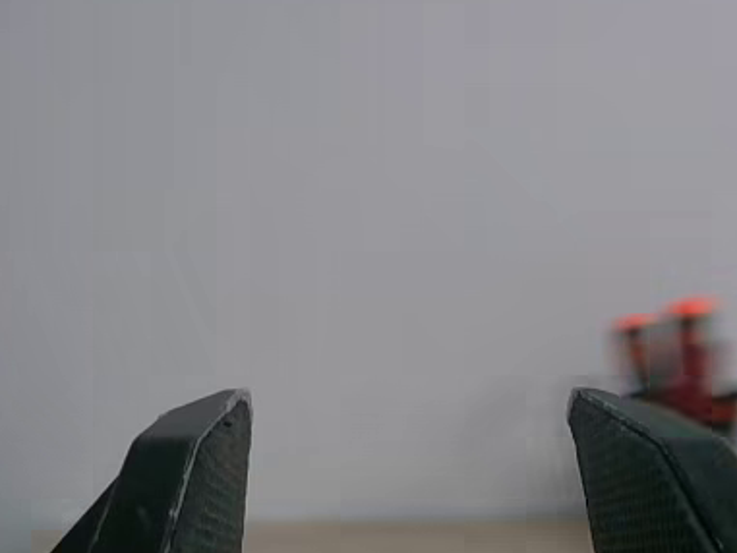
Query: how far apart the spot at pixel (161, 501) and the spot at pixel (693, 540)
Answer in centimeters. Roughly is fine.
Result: Approximately 5 centimeters
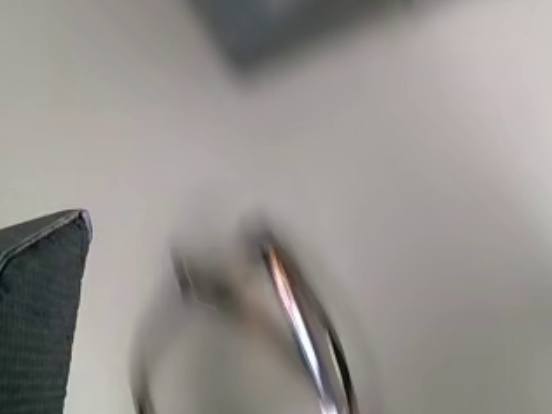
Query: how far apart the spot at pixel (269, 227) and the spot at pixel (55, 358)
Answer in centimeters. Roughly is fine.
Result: Approximately 8 centimeters
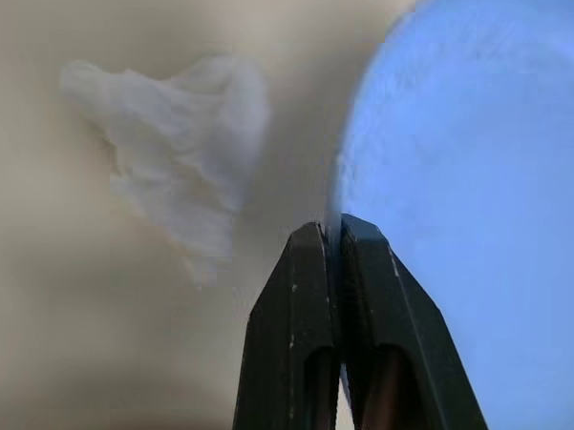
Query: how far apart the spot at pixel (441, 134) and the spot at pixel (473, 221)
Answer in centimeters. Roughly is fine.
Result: Approximately 3 centimeters
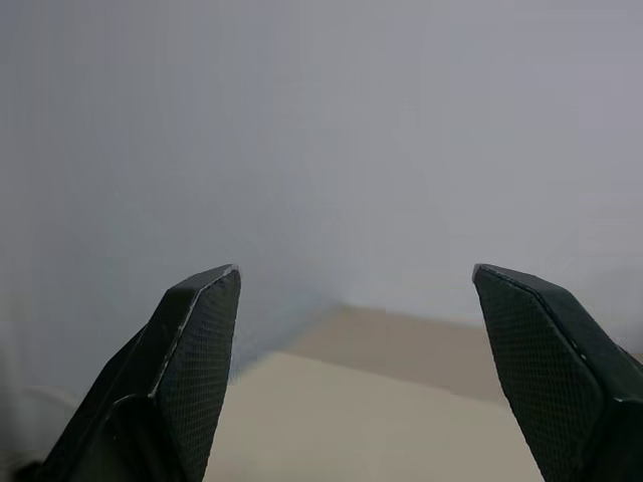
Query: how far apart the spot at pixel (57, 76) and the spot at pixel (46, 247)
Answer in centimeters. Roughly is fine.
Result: Approximately 36 centimeters
